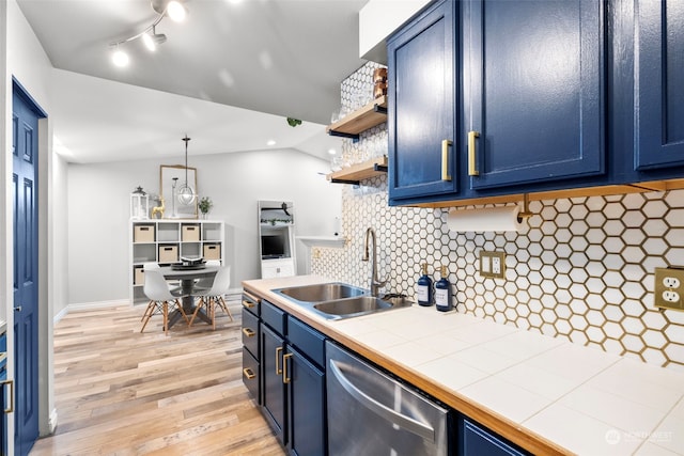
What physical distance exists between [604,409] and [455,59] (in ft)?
3.76

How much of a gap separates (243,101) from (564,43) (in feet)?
8.79

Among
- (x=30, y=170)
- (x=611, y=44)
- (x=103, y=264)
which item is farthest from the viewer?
(x=103, y=264)

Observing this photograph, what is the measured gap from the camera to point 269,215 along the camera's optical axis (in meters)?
7.02

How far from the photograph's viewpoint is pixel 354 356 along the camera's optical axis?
4.02 feet

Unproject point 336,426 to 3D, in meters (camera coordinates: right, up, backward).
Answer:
(-0.02, -0.81, -1.32)

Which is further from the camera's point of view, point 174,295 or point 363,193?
point 174,295

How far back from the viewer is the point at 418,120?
1.38 m

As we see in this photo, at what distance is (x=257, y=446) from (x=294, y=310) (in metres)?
0.99

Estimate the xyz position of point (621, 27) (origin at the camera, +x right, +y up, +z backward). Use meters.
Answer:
(0.68, 0.49, -0.79)

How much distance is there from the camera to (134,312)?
516 cm

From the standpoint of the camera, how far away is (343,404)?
1.26 metres

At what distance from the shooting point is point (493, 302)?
4.68 ft

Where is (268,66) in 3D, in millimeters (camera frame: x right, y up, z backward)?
(-528, 1164, -2352)

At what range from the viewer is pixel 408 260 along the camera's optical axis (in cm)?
189

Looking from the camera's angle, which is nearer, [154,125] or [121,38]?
[121,38]

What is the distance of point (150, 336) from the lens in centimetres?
400

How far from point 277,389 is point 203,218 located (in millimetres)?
5130

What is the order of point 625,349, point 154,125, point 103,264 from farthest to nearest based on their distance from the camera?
point 103,264 > point 154,125 > point 625,349

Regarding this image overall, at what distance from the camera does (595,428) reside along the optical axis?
675 millimetres

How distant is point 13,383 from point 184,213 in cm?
507

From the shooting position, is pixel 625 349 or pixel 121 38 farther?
pixel 121 38

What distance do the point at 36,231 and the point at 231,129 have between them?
3541mm
